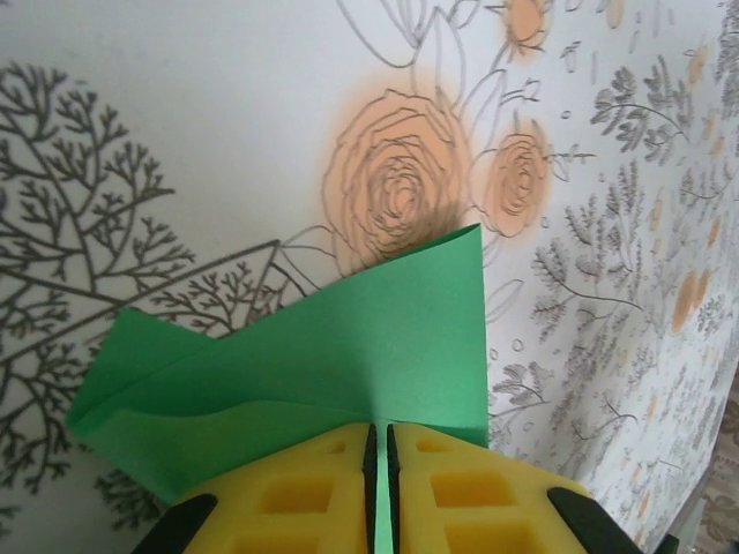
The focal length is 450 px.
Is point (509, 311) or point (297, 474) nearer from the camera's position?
point (297, 474)

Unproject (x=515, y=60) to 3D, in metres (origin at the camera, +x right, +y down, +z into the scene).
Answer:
(0.033, -0.050, 0.103)

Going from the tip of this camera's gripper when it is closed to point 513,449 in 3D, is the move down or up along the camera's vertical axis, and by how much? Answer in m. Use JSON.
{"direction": "down", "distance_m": 0.023}

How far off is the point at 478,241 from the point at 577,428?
12.9 cm

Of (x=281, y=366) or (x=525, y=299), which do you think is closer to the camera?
(x=281, y=366)

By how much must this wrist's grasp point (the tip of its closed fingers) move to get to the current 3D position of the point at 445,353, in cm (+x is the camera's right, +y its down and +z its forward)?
(1.5, -1.7, 1.0)

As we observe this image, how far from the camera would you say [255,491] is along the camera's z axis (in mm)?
65

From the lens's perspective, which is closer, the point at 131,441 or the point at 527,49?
the point at 131,441

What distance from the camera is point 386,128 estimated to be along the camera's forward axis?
0.08 metres

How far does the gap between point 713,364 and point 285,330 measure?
1.516 ft

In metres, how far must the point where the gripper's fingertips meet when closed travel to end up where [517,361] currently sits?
0.06

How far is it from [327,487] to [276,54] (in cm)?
6.5

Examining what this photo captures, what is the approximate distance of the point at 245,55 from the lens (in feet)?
0.20

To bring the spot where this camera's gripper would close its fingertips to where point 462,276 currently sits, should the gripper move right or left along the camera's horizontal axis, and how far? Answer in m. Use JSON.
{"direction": "right", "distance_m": 0.018}

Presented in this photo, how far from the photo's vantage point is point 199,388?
0.07 meters

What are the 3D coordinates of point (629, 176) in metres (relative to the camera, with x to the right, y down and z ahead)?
(0.095, -0.038, 0.165)

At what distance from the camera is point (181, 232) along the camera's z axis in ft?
0.20

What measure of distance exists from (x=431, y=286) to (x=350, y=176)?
1.23 inches

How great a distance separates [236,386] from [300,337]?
13 millimetres

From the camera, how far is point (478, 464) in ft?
0.23

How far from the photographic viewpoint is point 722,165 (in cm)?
26.0

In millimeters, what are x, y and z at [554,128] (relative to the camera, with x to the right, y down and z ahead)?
(49, -40, 121)

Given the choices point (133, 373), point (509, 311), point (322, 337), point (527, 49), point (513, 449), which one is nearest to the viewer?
point (133, 373)

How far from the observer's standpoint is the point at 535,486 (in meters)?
0.06

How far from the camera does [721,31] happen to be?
0.659ft

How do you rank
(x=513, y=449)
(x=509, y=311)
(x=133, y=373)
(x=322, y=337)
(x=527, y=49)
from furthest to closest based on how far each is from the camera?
1. (x=513, y=449)
2. (x=509, y=311)
3. (x=527, y=49)
4. (x=322, y=337)
5. (x=133, y=373)
